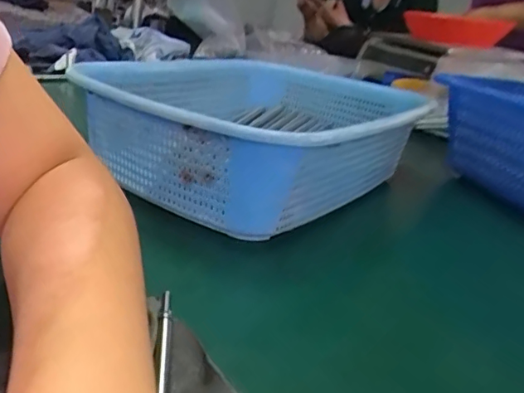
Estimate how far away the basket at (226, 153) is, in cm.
50.7
